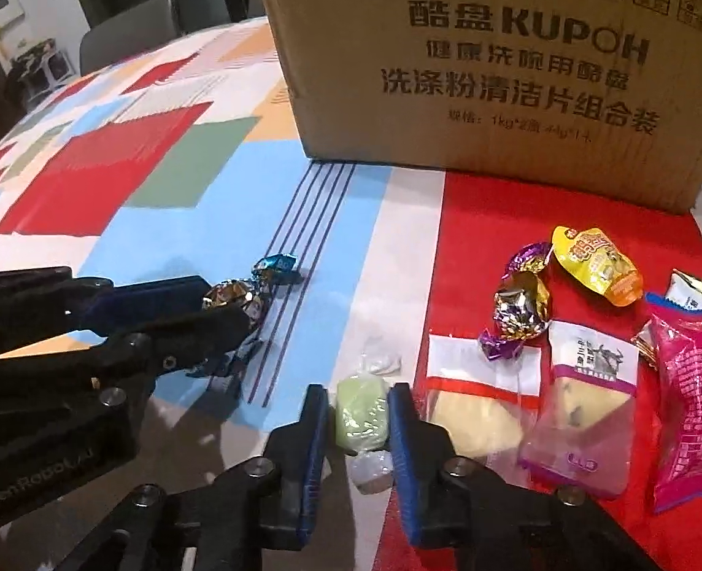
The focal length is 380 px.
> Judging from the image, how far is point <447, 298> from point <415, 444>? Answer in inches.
Estimated: 2.9in.
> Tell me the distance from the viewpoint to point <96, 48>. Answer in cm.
Roughly 65.1cm.
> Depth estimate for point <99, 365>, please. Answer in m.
Point <99, 365> sits about 0.083m away.
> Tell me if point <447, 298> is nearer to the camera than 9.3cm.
no
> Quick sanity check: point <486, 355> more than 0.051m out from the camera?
yes
